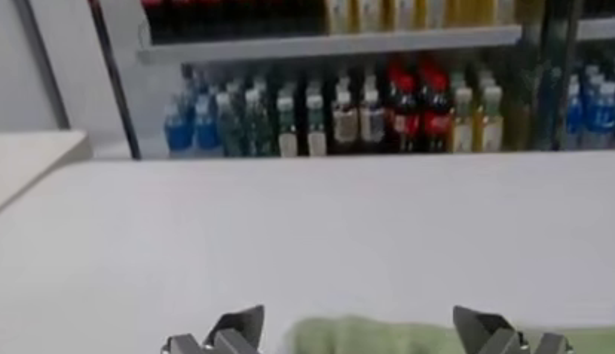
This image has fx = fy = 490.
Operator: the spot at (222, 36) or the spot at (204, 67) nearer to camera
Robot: spot at (222, 36)
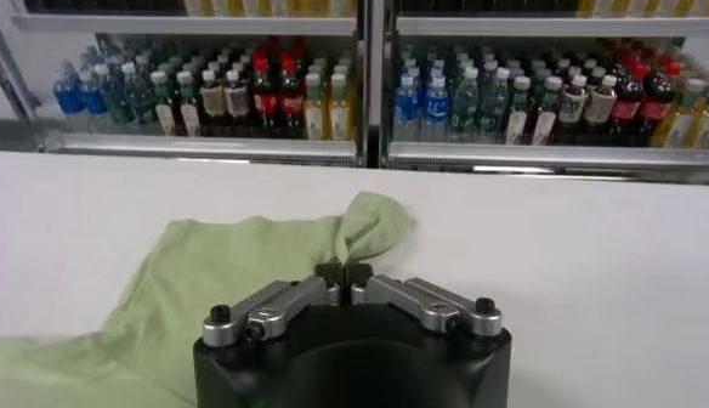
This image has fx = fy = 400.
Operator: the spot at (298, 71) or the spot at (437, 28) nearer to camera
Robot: spot at (437, 28)
